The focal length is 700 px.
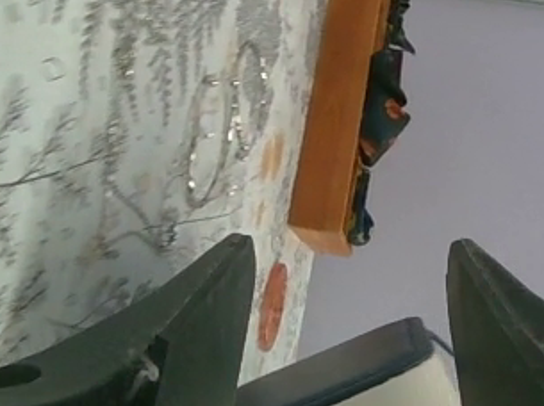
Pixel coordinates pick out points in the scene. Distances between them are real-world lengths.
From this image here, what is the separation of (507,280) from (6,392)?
0.079 m

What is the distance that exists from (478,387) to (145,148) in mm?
175

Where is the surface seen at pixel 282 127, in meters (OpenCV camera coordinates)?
(0.009, -0.058, 0.525)

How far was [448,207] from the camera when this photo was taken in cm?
92.5

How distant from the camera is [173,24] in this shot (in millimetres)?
268

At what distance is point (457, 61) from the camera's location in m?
0.952

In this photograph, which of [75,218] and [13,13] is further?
[75,218]

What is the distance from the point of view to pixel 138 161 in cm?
25.7

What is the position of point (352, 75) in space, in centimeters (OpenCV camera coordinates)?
(7.4, -11.8, 63.1)

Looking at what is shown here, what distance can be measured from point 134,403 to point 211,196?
28.4cm

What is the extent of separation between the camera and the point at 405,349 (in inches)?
8.02

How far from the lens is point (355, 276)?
928 mm

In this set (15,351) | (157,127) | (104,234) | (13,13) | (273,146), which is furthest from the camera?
(273,146)

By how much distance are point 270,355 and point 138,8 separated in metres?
0.470

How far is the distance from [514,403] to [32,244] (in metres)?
0.142

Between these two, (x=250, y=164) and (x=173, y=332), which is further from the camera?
(x=250, y=164)

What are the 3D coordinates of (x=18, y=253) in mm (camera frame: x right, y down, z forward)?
(-64, 13, 188)

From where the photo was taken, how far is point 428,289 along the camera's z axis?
917 mm

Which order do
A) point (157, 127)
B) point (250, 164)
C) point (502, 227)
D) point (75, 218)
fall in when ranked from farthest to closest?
point (502, 227), point (250, 164), point (157, 127), point (75, 218)

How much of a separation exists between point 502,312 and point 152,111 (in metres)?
0.186

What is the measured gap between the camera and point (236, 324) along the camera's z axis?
14.0cm

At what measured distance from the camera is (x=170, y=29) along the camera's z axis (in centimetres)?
26.4

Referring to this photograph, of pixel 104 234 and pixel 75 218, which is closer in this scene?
pixel 75 218
